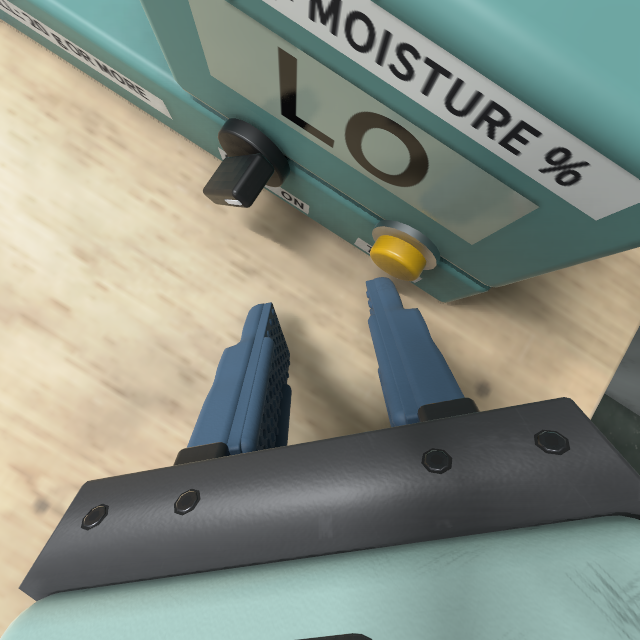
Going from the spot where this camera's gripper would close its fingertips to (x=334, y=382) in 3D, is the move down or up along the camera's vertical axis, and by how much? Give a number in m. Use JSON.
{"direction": "down", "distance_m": 0.032}

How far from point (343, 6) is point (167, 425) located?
0.171m

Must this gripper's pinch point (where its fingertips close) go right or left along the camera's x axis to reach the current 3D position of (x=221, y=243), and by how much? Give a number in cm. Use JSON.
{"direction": "left", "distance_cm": 5.2}

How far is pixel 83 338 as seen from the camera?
0.567 ft

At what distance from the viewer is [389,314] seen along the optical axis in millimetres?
116

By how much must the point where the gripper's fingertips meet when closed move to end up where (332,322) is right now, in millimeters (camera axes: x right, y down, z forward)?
(4, 2, 29)

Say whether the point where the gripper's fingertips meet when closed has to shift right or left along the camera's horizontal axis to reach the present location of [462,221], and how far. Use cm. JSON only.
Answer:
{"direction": "right", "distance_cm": 4.1}

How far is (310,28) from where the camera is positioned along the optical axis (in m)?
0.076

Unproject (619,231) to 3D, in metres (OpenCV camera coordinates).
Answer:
(0.066, -0.019, 0.079)

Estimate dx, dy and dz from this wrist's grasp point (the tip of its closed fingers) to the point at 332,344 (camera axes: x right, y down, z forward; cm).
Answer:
(0.4, 1.3, 2.8)

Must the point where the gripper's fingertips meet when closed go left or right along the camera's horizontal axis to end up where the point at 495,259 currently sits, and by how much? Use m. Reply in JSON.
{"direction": "right", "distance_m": 0.055}

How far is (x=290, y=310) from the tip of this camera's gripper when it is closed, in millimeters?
33

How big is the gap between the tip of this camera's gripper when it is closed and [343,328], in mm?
31

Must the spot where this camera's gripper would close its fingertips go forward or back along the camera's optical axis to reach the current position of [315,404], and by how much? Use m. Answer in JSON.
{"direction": "forward", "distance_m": 0.026}

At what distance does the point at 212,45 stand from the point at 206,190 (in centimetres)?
5.3

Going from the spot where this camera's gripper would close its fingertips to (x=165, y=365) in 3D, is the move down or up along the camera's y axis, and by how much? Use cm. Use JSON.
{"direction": "down", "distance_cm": 2.3}

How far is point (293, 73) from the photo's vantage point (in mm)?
91

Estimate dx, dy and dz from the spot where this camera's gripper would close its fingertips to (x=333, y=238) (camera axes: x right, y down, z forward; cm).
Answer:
(0.5, -4.2, 3.2)

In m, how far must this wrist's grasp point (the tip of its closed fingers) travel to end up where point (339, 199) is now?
0.050

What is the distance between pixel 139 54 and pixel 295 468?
0.539 feet
